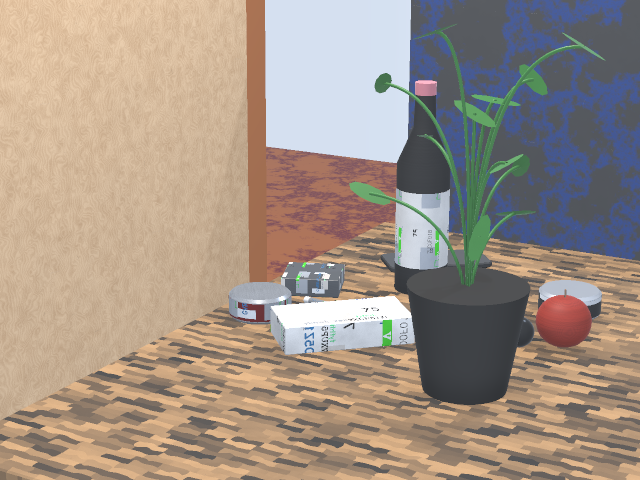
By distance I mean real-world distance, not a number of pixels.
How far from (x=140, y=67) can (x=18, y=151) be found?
0.297 m

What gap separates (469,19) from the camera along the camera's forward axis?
2176 mm

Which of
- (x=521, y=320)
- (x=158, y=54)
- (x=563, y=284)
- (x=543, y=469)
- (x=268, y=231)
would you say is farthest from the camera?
(x=268, y=231)

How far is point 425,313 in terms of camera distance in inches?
57.41

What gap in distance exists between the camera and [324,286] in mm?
1838

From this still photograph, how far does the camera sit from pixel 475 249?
1.440 metres

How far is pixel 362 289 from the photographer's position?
6.161 feet

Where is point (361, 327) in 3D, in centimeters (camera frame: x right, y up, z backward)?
(5.3, -11.1, -164.4)

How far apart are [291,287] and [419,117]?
0.300 metres

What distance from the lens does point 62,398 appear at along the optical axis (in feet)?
4.905

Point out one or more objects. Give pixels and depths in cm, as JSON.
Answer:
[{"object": "can", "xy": [257, 301], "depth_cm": 172.3}, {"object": "box", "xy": [314, 279], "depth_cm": 183.7}]

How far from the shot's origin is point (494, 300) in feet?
4.733

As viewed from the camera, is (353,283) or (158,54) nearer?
(353,283)

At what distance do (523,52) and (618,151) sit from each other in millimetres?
226

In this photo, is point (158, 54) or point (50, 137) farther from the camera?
point (158, 54)

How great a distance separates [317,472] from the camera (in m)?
1.318

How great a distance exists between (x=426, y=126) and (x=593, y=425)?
21.36 inches

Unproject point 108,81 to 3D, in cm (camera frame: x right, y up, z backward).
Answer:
(-32.1, 24.1, -196.8)
